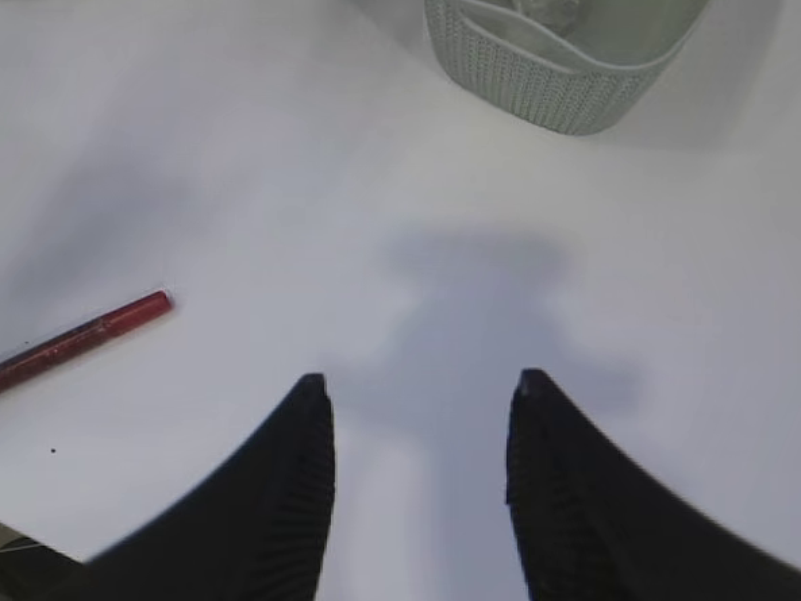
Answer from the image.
Is the red pen left or right of the gripper, and by how much? Report lengths in cm.
=> 17.8 to the left
In gripper-forward terms, how far away is the red pen from the tips? Report lengths in cm.
=> 21.1
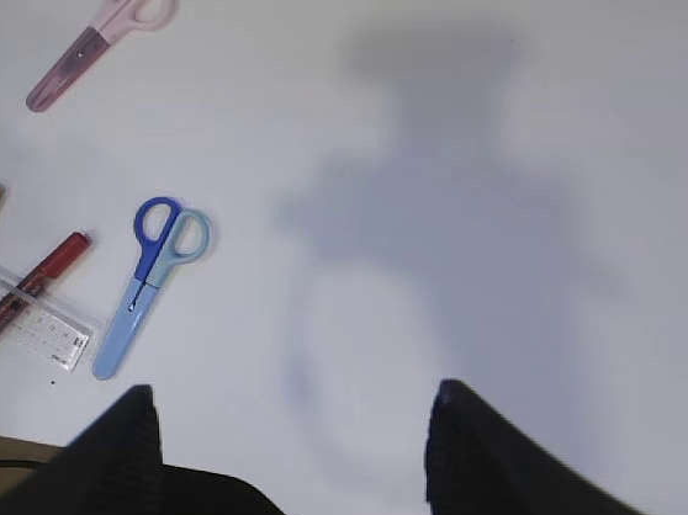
Is the ruler left or right of the gripper, and by how much? Report lengths in cm.
=> 15.6 to the left
In gripper-forward terms, how far away is the ruler from the tips? Report lengths in cm.
=> 25.2
